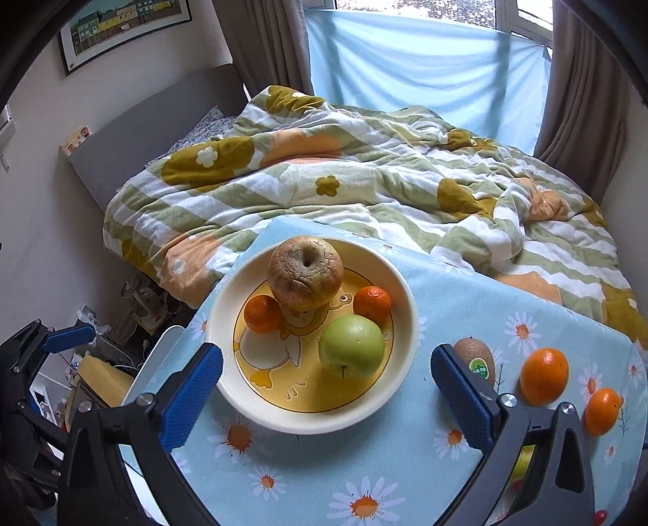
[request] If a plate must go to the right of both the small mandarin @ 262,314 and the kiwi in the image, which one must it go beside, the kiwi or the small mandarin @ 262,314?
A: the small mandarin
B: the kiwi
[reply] B
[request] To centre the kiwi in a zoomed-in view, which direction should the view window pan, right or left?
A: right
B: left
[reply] A
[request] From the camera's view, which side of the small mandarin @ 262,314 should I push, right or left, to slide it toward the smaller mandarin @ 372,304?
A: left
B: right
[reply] A
